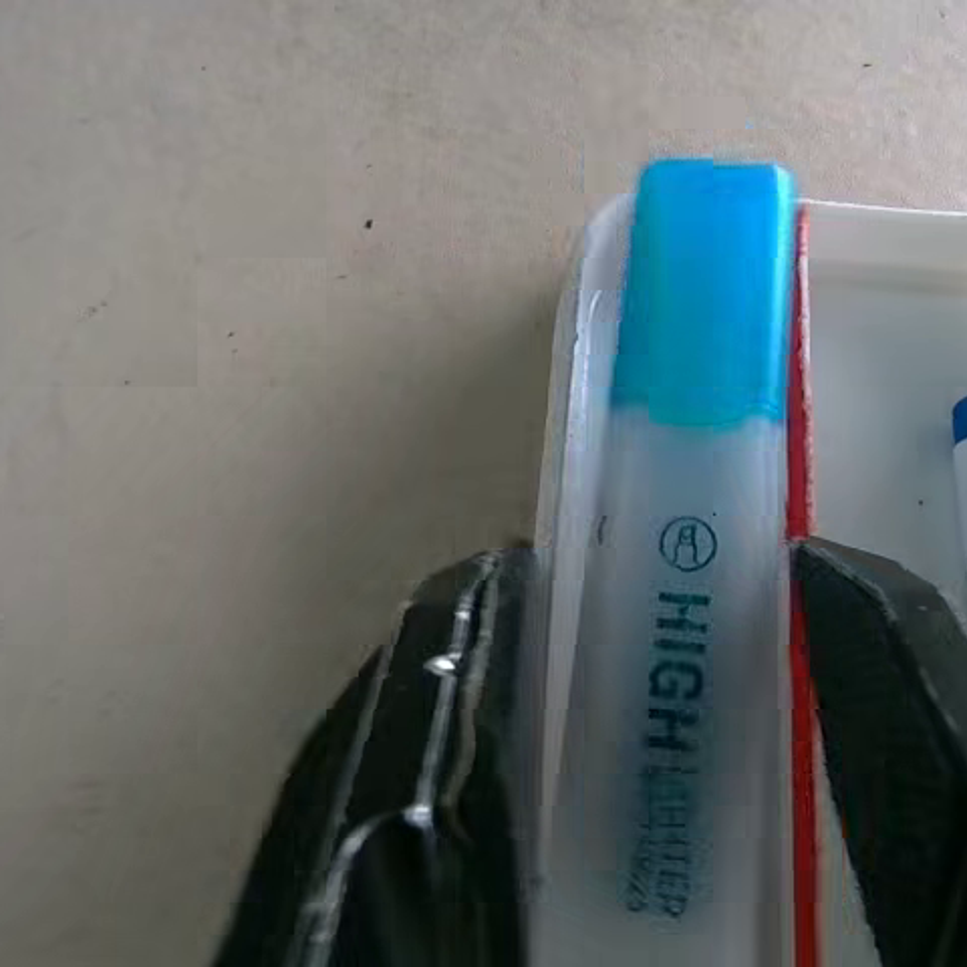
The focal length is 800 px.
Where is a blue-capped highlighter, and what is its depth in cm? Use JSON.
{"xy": [657, 865], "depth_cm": 9.0}
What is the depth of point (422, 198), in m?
0.144
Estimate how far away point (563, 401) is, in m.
0.130
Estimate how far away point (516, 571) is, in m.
0.088
